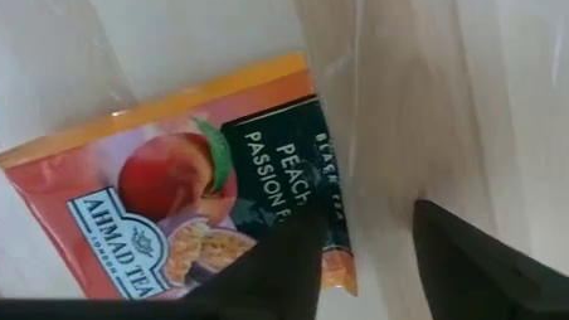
Assess if the point at (358, 285) is at a larger distance from the camera than the point at (199, 4). Answer: yes
distance from camera to the point at (549, 155), in centimetres? Answer: approximately 9.8 centimeters
Tell me: the point at (127, 265) or the point at (314, 300), which is nearer the camera? Answer: the point at (314, 300)
In the actual world, the point at (314, 300) is how far from the point at (199, 4), in centimetres? Answer: approximately 7.0 centimeters
